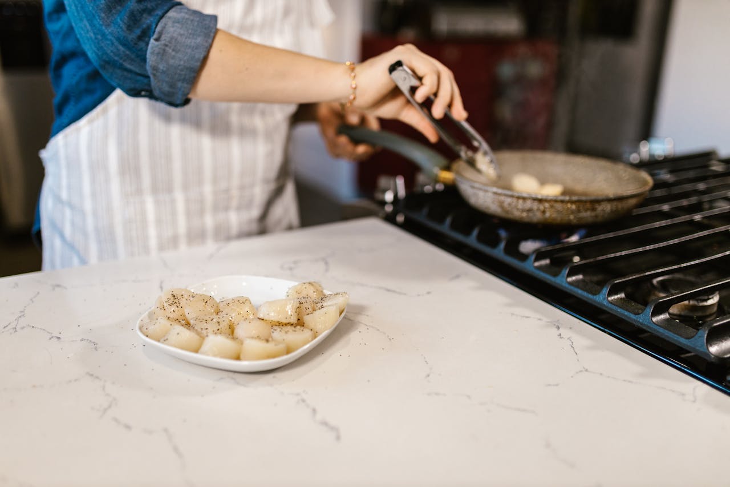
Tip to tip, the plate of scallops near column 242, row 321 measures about twenty centimetres.
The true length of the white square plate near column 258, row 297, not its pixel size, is twenty-two centimetres.
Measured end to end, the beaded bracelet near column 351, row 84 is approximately five centimetres.
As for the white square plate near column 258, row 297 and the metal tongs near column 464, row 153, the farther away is the metal tongs.
